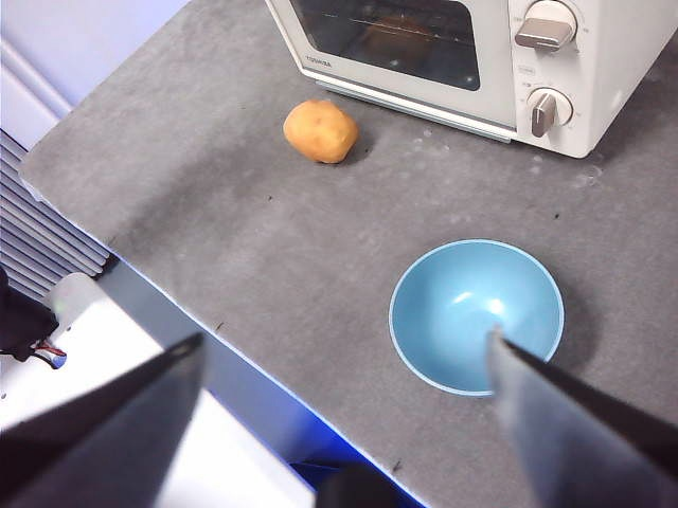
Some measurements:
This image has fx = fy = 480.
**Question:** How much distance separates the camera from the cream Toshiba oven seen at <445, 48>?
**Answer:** 41.0 cm.

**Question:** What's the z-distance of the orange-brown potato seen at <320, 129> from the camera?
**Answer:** 49.7 cm.

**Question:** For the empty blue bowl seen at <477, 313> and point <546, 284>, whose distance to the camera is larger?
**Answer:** The empty blue bowl seen at <477, 313>.

